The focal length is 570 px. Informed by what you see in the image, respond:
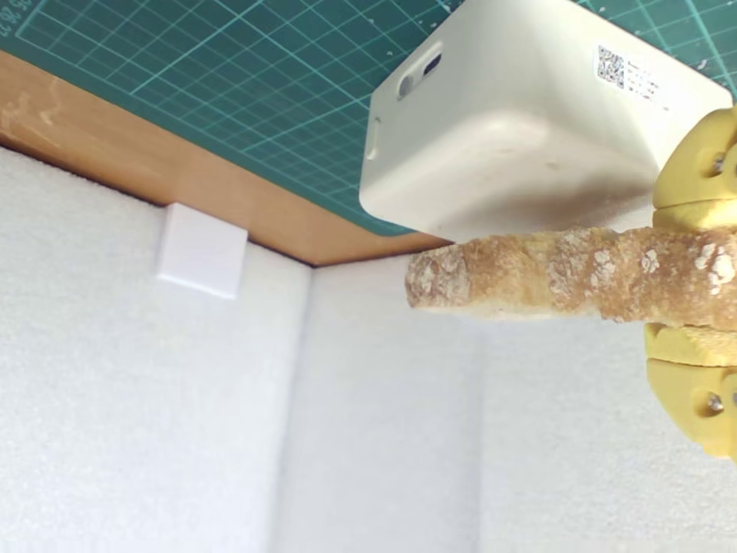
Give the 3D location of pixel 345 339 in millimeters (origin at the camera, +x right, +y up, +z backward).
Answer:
(-23, -63, -574)

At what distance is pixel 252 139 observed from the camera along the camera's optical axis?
36.8 centimetres

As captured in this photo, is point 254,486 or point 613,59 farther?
point 254,486

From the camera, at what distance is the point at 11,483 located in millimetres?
392

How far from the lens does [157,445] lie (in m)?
0.477

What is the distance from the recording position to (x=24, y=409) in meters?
0.404

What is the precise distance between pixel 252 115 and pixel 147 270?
0.209 metres

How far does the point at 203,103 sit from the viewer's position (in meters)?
0.332

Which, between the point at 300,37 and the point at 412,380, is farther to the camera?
the point at 412,380

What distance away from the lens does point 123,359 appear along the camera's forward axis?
460 mm

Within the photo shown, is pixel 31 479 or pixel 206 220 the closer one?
pixel 31 479

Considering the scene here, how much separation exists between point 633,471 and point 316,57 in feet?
1.008

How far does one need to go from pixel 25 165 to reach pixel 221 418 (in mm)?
267

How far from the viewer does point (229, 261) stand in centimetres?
53.6

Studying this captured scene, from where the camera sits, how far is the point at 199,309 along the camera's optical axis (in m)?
0.518

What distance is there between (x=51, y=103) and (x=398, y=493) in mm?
388

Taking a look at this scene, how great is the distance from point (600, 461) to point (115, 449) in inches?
14.20

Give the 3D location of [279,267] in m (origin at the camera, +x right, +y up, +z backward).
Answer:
(-0.095, 0.009, -0.599)

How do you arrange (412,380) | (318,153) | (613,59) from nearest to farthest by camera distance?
1. (613,59)
2. (318,153)
3. (412,380)

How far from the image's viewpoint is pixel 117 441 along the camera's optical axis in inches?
17.74

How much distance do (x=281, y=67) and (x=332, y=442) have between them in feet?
1.205

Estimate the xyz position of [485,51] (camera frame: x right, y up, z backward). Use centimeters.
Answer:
(4.3, 8.4, -21.9)

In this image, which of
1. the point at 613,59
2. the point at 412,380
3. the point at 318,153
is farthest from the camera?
the point at 412,380
